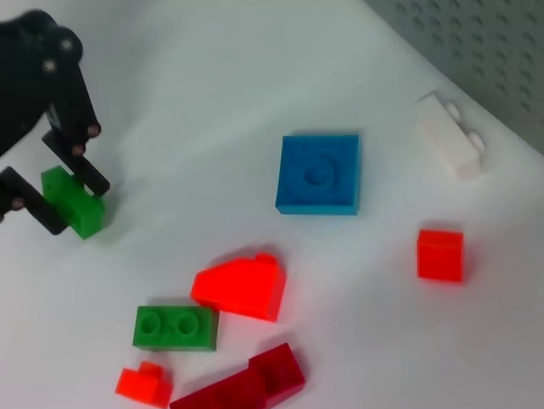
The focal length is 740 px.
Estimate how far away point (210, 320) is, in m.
0.286
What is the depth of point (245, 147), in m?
0.327
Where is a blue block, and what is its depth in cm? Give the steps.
Location: (320, 164)
Opposite edges: (279, 175), (358, 175)
Size in pixels = 358 - 279 = 79 px
True size ≈ 3.2 cm
Depth = focal length × true size / size in pixels = 740 × 3.2 / 79 = 30.0 cm
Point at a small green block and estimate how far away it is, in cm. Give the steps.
Location: (163, 327)
Opposite edges: (135, 327), (217, 329)
Size in pixels = √((217 - 135)² + (329 - 327)²) = 82 px
True size ≈ 3.3 cm
Depth = focal length × true size / size in pixels = 740 × 3.3 / 82 = 29.8 cm
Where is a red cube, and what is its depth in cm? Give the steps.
Location: (439, 247)
Opposite edges: (440, 230), (440, 281)
Size in pixels = 281 - 230 = 51 px
True size ≈ 1.8 cm
Depth = focal length × true size / size in pixels = 740 × 1.8 / 51 = 26.1 cm
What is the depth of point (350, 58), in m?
0.331
